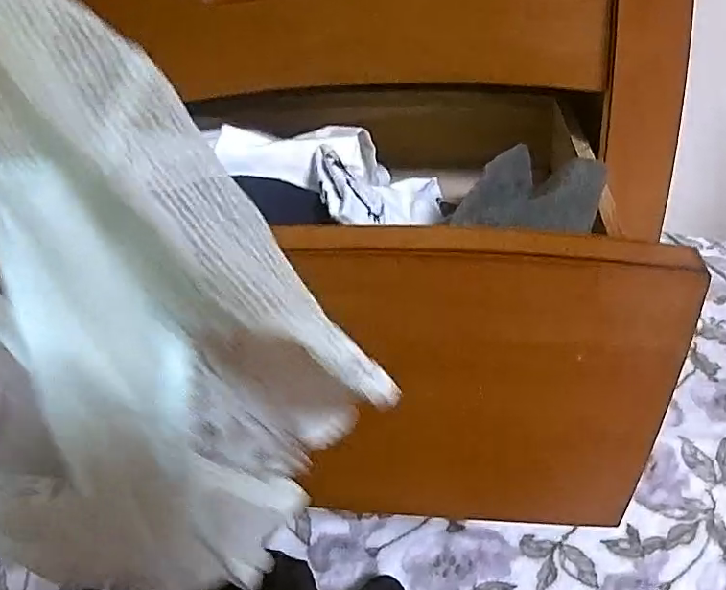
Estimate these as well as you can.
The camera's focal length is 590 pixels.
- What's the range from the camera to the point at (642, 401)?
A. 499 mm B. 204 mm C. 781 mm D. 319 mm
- B
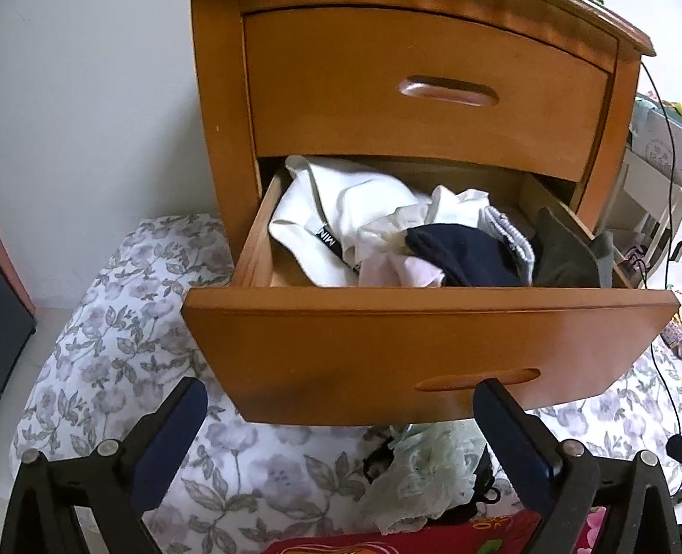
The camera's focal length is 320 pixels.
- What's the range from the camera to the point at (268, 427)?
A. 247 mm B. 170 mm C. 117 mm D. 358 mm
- D
